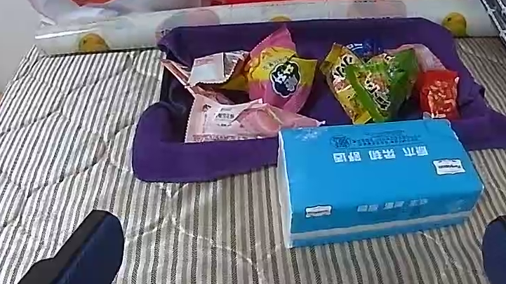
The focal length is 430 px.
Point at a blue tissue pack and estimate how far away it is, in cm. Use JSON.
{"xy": [374, 178], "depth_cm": 32.0}
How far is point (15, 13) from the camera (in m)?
0.643
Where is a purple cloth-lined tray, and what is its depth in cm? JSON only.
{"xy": [160, 156], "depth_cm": 36.6}
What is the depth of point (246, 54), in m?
0.464
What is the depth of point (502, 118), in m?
0.429
